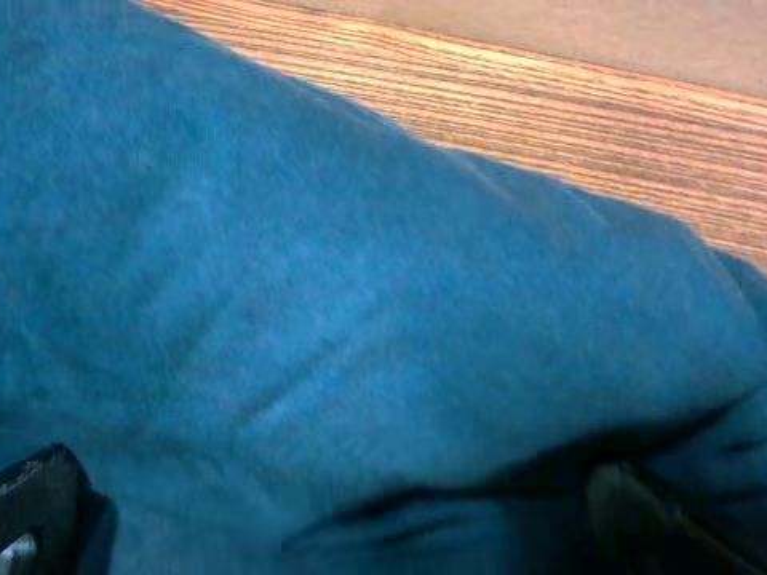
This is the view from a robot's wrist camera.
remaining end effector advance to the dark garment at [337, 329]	0.5 cm.
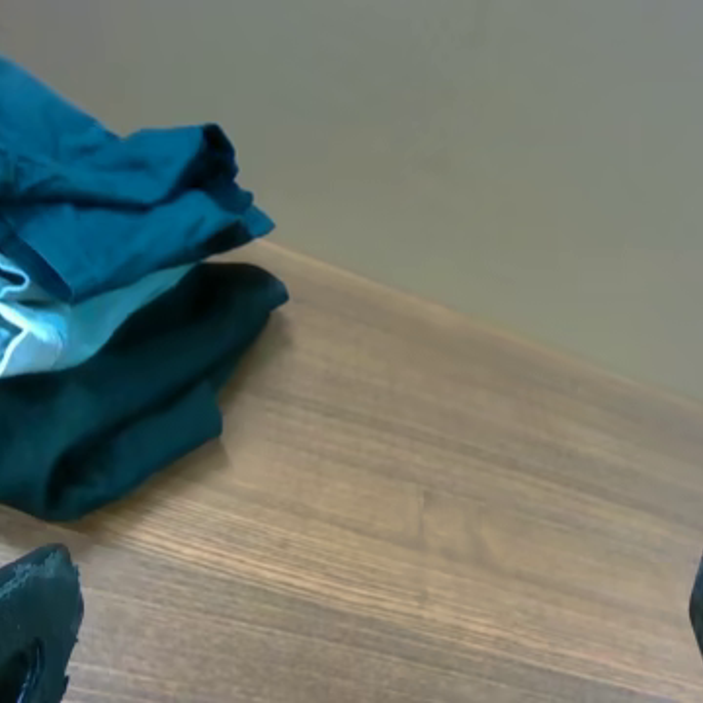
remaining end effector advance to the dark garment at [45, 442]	14.1 cm.
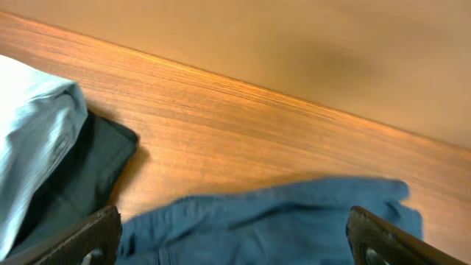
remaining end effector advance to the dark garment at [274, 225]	14.7 cm.
